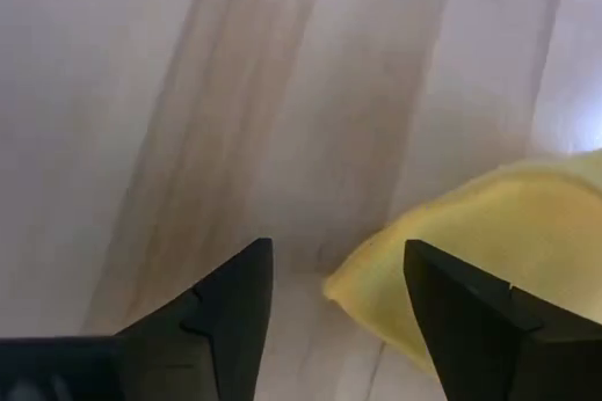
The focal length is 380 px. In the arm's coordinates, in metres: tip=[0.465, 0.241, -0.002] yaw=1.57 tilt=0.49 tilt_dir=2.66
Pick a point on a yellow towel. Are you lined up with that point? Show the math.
Yellow towel: pixel (567, 226)
Going straight down, the gripper lands at: (348, 255)
Offset right in the image ≈ 0.071 m
Offset up in the image ≈ 0.008 m
Image right, in the arm's axes = (cos(yaw), sin(yaw)) = (cos(1.57), sin(1.57)) = (0.001, 1.000)
Image up, in the arm's axes = (-sin(yaw), cos(yaw)) = (-1.000, 0.001)
Move = offset right * image right + offset up * image up = 0.071 * (0.001, 1.000) + 0.008 * (-1.000, 0.001) = (-0.008, 0.071) m
Goal = tip + move = (0.465, 0.241) + (-0.008, 0.071) = (0.457, 0.312) m
Length of the move = sqrt((-0.008)^2 + 0.071^2) = 0.071 m
Lined up (within 0.02 m)? 0.071 >= 0.02, so no
